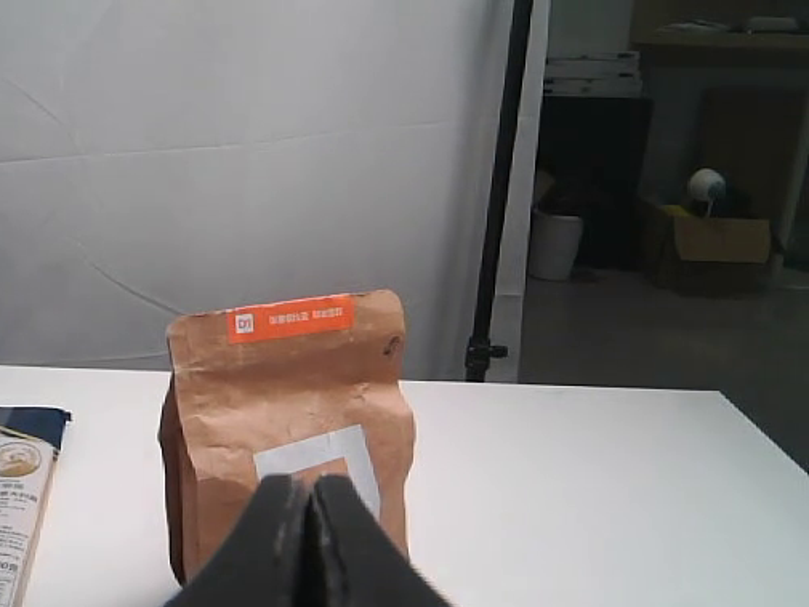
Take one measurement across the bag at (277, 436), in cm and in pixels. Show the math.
Actual size ≈ 12.2 cm
Edges: (163, 448), (411, 424)
Size in the image = √((411 − 163)² + (448 − 424)²) = 249 px
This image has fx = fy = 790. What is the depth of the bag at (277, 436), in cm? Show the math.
Depth = focal length × actual size ÷ size in the image = 790 × 12.2 ÷ 249 = 38.7 cm
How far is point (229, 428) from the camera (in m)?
0.342
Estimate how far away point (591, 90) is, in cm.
282.8
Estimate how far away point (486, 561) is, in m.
0.460
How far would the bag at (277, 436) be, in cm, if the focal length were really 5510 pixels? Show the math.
Depth = focal length × actual size ÷ size in the image = 5510 × 12.2 ÷ 249 = 270.0 cm
